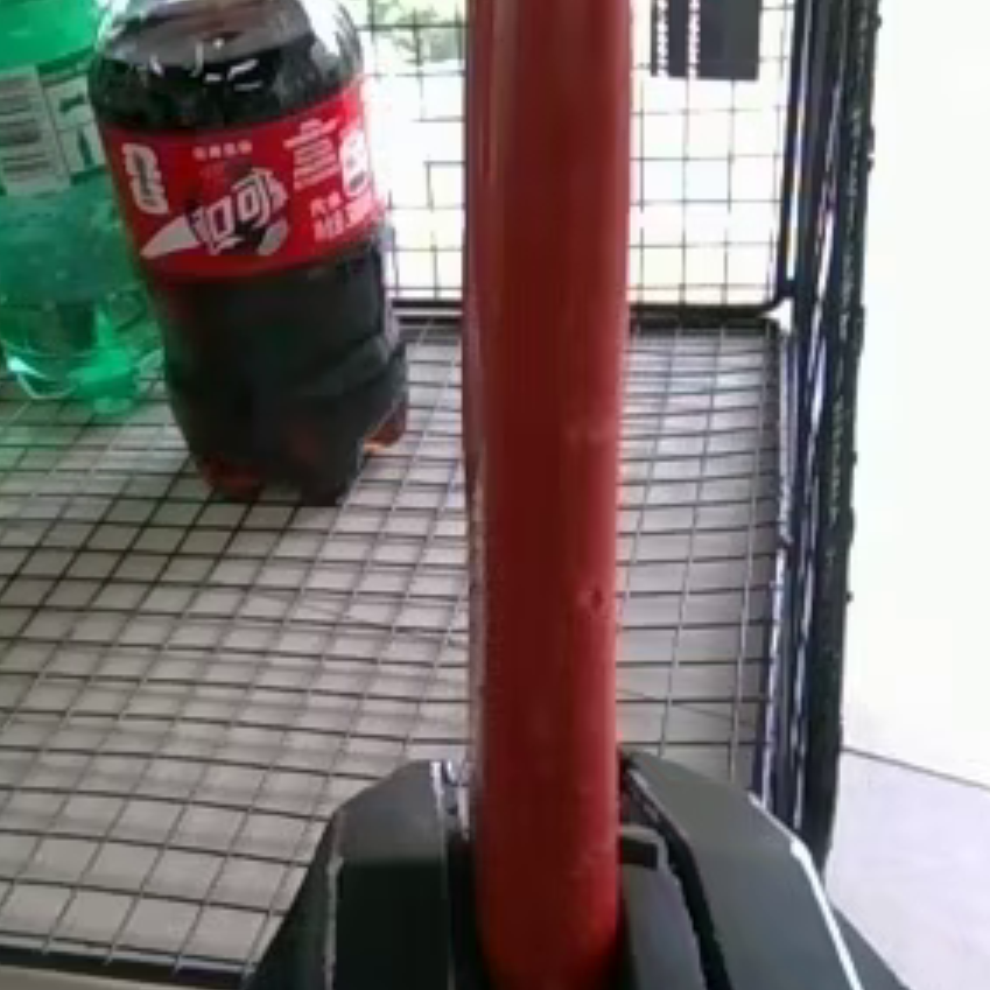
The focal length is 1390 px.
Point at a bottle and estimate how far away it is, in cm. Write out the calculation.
Position in the image: (225, 82)
Edge pixels: (115, 183), (364, 147)
Span in pixels = √((364 - 115)² + (183 - 147)²) = 252 px
Physical span ≈ 5.5 cm
Depth = focal length · physical span / span in pixels = 1390 · 5.5 / 252 = 30.3 cm
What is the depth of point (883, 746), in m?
0.260
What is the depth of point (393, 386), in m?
0.345
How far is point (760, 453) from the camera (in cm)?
35.1
